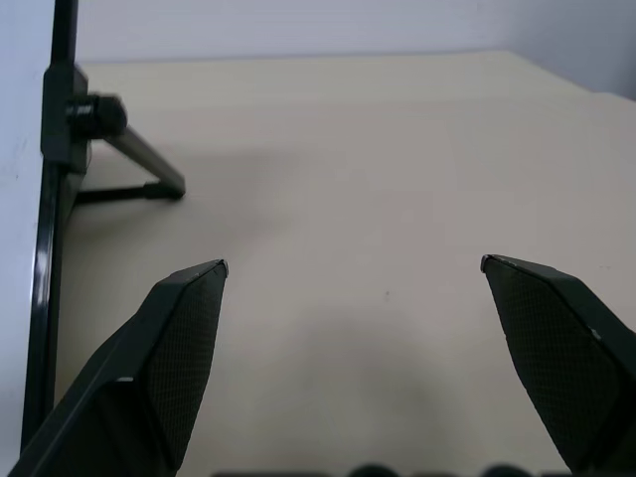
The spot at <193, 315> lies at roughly 78 mm from the camera.
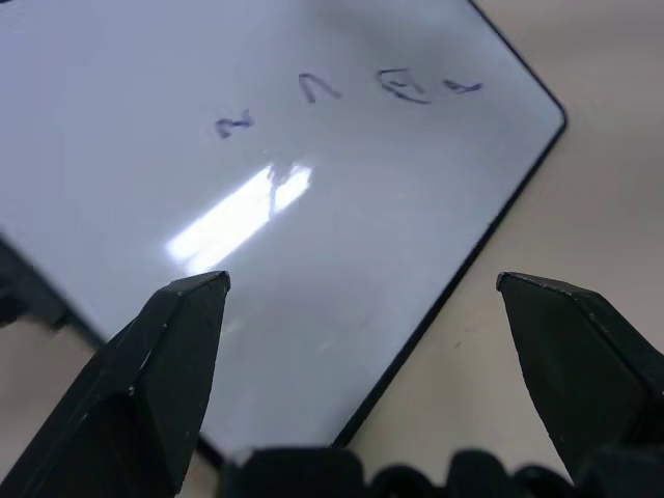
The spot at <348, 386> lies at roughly 151 mm from the camera.
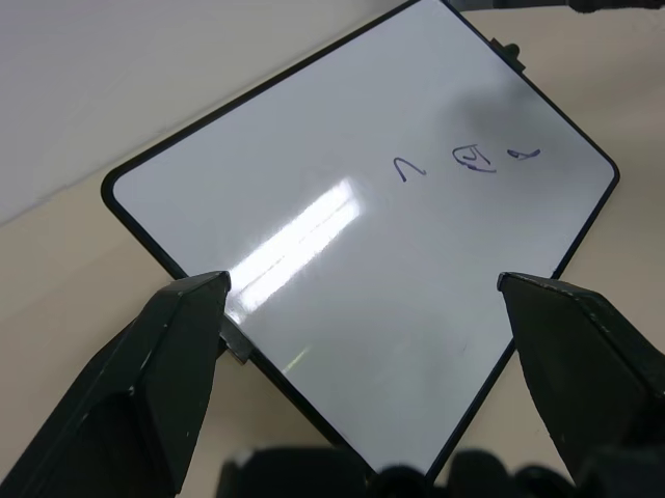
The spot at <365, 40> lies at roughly 262 mm from the camera.
